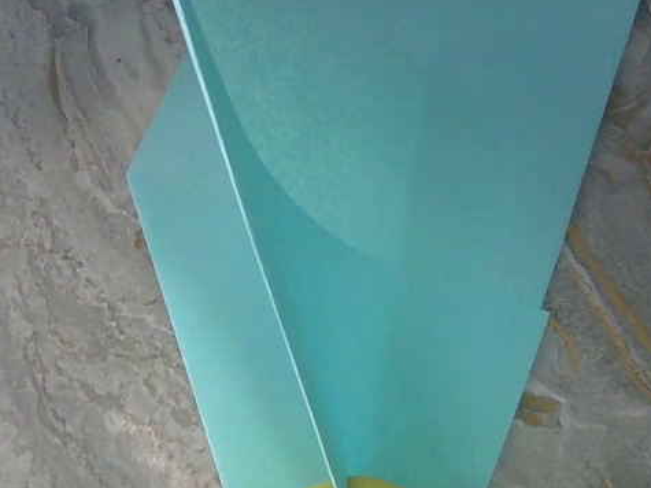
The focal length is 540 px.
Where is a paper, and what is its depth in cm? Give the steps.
Location: (396, 139)
Edges: (150, 246), (559, 246)
Apparent size = 559 − 150 = 409 px
Real size ≈ 8.8 cm
Distance = focal length × real size ÷ apparent size = 540 × 8.8 ÷ 409 = 11.6 cm
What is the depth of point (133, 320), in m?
0.120
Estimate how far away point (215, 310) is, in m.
0.115
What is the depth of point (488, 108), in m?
0.108
